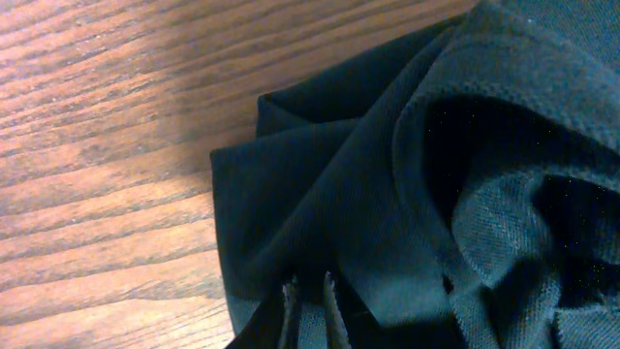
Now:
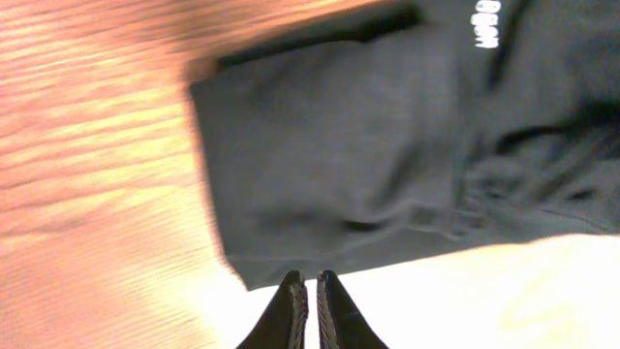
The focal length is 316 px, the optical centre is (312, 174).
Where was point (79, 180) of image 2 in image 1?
[67, 286]
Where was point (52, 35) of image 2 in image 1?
[12, 67]
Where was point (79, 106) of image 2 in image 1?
[60, 177]
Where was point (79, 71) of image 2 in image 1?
[56, 123]
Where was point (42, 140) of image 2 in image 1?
[10, 228]
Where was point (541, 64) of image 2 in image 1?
out of view
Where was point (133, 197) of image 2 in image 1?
[143, 311]
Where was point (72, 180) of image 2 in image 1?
[56, 286]
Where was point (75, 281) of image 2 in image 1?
out of view
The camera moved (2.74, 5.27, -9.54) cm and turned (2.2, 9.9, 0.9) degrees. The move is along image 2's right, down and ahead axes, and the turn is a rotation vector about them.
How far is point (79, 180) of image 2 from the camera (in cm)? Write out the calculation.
In image 1: (67, 286)
Lens distortion: small
Corrected for the turn = (67, 286) rotated by (-2.2, -9.9, -0.9) degrees = (-38, 326)
Shift in y = 326 - 180 = 146 px
Pixels from centre = 326 - 174 = 152 px
Depth = (focal length · move down - pixels from centre · move ahead) / shift = (316 · 5.27 - 152 · (-9.54)) / 146 = (1665.32 - (-1450.08)) / 146 = 3115.4 / 146 = 21.3 cm
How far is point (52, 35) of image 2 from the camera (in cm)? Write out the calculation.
In image 1: (12, 67)
Lens distortion: small
Corrected for the turn = (12, 67) rotated by (-2.2, -9.9, -0.9) degrees = (-110, 65)
Shift in x = -110 - 52 = -162 px
Pixels from centre = -110 - 312 = -422 px
Depth = (focal length · move right - pixels from centre · move ahead) / shift = (316 · 2.74 - (-422) · (-9.54)) / (-162) = (865.84 - 4025.88) / (-162) = -3160.04 / (-162) = 19.5 cm
